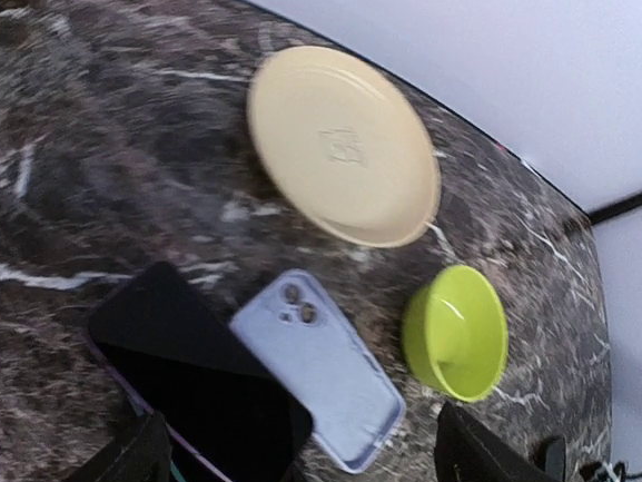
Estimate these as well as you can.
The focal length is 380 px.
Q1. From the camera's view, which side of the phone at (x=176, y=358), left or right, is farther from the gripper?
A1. left

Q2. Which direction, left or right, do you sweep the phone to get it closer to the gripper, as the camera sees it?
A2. right

